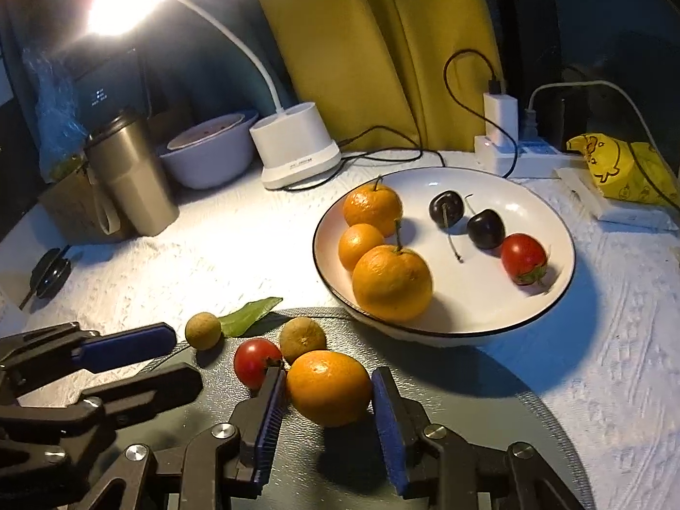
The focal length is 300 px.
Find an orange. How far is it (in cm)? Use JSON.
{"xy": [327, 385], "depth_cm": 10.9}
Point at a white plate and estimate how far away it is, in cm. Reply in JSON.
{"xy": [476, 304], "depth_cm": 16.1}
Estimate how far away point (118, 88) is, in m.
0.315
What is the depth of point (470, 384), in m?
0.132
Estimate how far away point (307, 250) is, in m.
0.241
